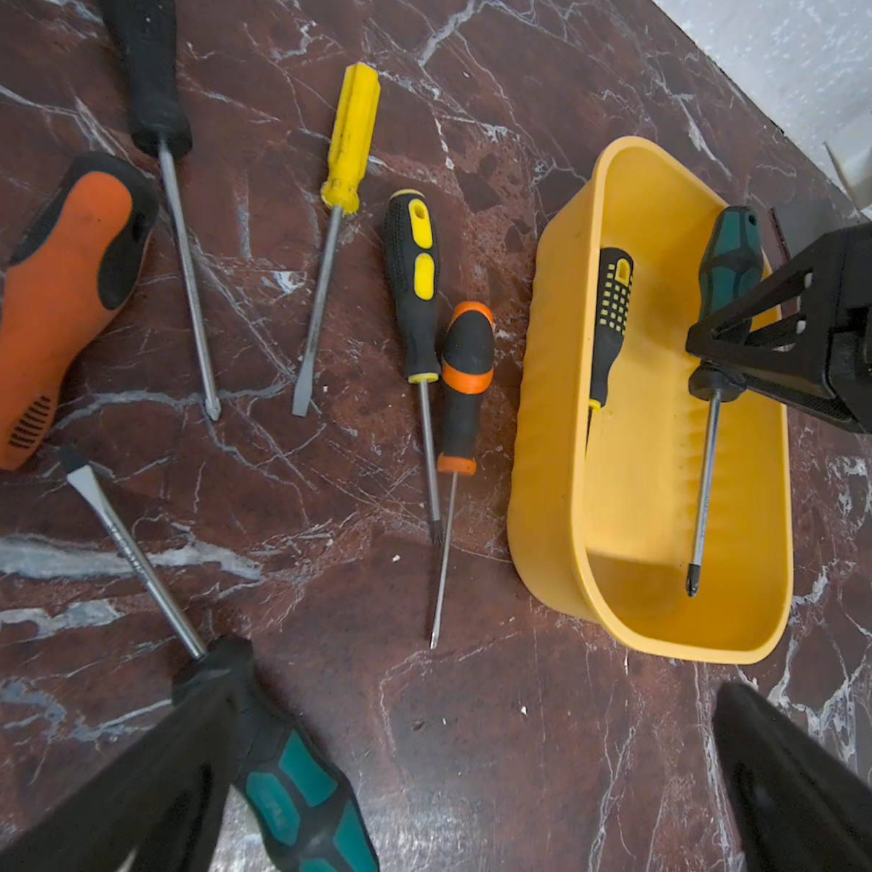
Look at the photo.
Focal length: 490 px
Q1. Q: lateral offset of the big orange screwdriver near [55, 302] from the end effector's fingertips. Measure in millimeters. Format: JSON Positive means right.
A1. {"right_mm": -126}

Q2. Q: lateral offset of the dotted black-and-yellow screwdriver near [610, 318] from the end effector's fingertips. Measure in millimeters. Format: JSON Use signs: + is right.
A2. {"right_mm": 81}

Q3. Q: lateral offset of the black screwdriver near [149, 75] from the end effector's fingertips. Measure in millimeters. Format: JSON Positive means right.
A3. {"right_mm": -118}

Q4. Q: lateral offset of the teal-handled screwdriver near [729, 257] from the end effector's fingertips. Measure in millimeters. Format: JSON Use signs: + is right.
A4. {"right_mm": 145}

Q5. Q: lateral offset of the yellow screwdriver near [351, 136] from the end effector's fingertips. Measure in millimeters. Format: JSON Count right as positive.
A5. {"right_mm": -54}

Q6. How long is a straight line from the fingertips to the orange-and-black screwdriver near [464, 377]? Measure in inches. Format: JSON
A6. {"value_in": 6.1}

